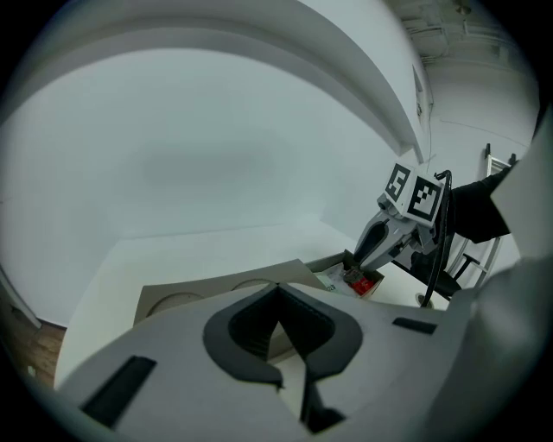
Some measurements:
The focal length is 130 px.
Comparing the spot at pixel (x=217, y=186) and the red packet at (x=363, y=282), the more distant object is the spot at pixel (x=217, y=186).
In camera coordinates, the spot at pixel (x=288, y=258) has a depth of 33 cm.
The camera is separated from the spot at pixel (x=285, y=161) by 42 cm.
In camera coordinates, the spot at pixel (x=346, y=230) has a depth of 73 cm.
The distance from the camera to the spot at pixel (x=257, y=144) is 36 cm.
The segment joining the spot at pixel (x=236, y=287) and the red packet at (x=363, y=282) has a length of 24 cm.
